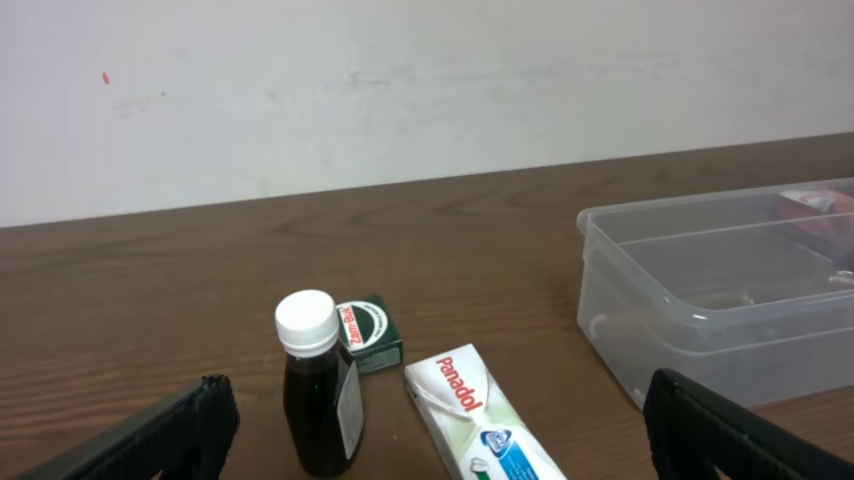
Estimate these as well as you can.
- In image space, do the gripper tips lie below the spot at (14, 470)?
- No.
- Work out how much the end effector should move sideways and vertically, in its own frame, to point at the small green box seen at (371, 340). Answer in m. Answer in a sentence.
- In gripper coordinates, pointing the fingers straight at the small green box seen at (371, 340) calls for a shift of 0.042 m to the left and 0.130 m down.
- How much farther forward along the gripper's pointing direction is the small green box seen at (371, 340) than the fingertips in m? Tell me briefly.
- Looks like 0.179 m.
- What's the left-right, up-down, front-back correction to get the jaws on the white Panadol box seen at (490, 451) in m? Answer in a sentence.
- The move is 0.032 m to the right, 0.130 m down and 0.087 m forward.
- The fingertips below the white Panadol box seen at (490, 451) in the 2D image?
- No.
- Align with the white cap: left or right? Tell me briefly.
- Hmm, left.
